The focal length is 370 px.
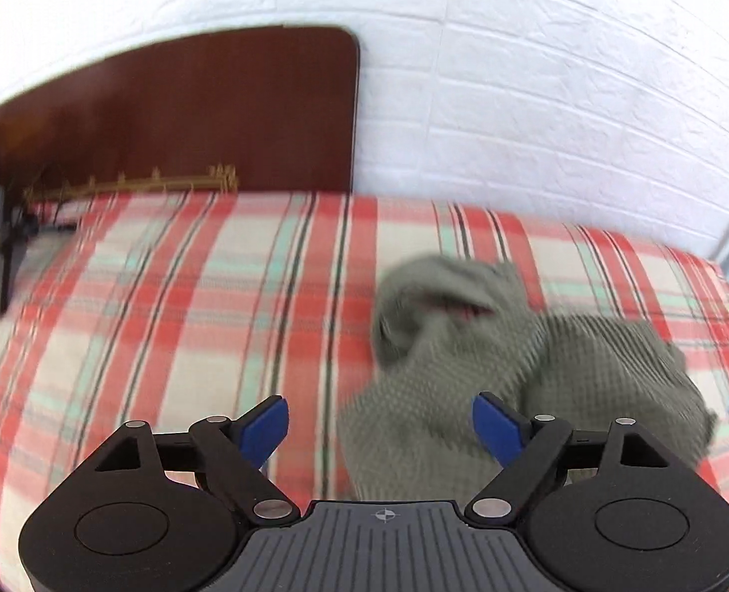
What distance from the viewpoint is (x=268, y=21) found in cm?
34.9

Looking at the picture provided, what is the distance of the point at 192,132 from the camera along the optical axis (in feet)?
1.502

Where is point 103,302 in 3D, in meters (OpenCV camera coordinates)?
(-0.314, 0.005, 0.369)

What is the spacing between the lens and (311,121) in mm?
443

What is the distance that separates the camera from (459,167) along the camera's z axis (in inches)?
19.19

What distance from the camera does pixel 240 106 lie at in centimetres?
43.1

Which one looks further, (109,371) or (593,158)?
(593,158)

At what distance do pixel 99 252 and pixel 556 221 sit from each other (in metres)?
0.668

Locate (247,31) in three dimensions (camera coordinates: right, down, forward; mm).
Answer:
(-147, -327, 357)

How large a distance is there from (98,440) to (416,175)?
50.8 centimetres

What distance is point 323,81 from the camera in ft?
1.323

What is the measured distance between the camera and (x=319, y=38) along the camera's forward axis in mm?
363

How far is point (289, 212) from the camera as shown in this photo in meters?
0.481

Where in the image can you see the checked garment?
(517, 372)

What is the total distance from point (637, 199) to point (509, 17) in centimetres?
33.5

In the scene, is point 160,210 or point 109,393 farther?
point 160,210

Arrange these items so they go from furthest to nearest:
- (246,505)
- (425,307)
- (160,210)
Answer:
(160,210) > (425,307) > (246,505)

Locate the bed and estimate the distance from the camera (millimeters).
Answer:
(167,292), 384 millimeters

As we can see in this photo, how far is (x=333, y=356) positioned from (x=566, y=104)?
421 mm
